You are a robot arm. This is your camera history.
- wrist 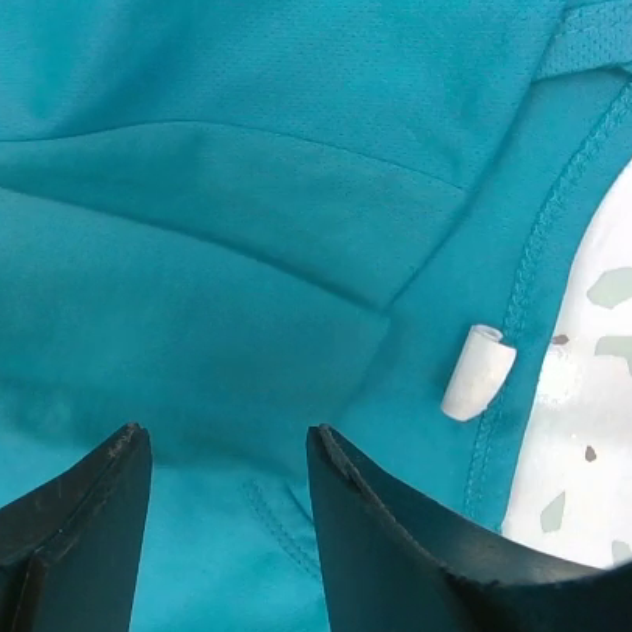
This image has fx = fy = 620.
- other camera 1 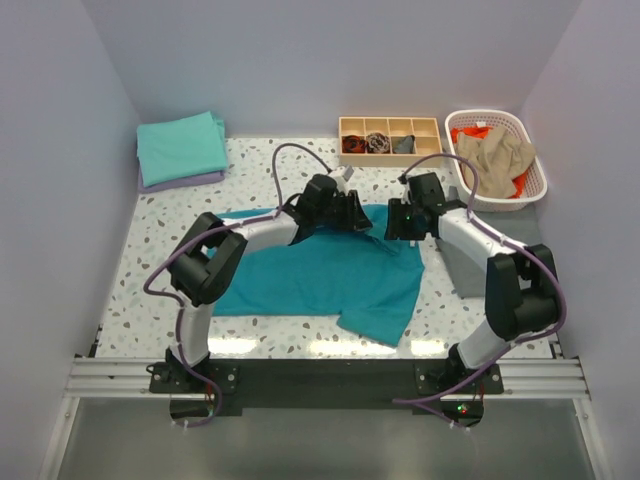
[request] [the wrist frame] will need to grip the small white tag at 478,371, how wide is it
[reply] About 13 mm
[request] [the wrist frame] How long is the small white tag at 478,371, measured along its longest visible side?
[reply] About 27 mm
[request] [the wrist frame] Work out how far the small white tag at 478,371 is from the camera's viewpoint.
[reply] About 170 mm
